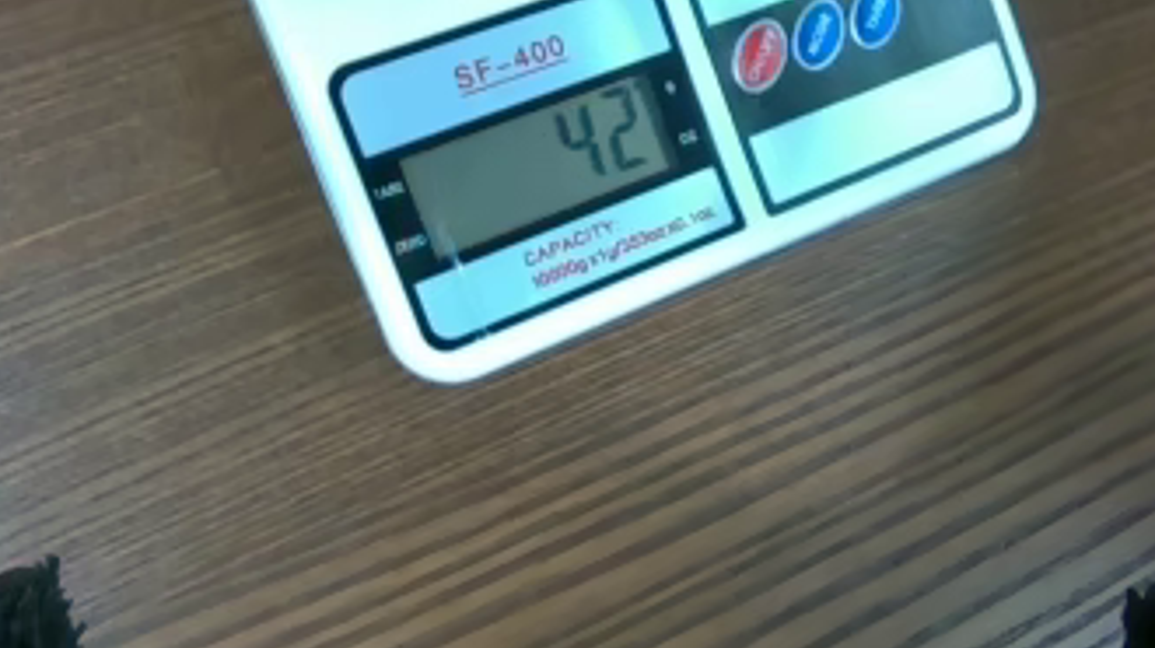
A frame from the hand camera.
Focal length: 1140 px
[request] Estimate how far the scale at 638,26 lies from the display at 568,152 in the physical scene. I need it in cm. Leave out the unit.
[reply] 2.9
[request] How long is the display at its longest point (cm)? Leave out the unit.
[reply] 5.0
[request] Find the true width of the display. I need it in cm. Leave out the unit.
[reply] 1.9
